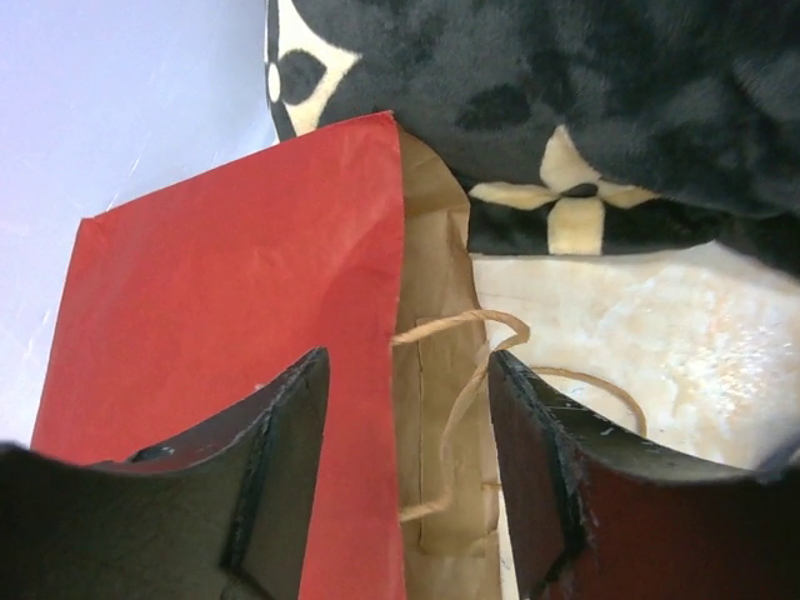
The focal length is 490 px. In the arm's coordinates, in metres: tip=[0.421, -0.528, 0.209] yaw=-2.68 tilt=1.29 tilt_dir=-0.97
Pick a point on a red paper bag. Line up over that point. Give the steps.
Red paper bag: at (204, 284)
Where the gripper would land: (540, 432)
Offset right in the image: about -0.146 m
Offset up in the image: about 0.070 m
Image right, in the arm's axes = (cos(yaw), sin(yaw)) = (cos(-2.68), sin(-2.68)) = (-0.895, -0.445)
Image up, in the arm's axes = (-sin(yaw), cos(yaw)) = (0.445, -0.895)
Move = offset right * image right + offset up * image up = -0.146 * (-0.895, -0.445) + 0.070 * (0.445, -0.895) = (0.162, 0.002) m
Target = tip + move = (0.421, -0.528) + (0.162, 0.002) = (0.583, -0.526) m
Distance to move = sqrt(0.162^2 + 0.002^2) = 0.162 m
Already lined up (within 0.02 m)? 0.162 >= 0.02, so no
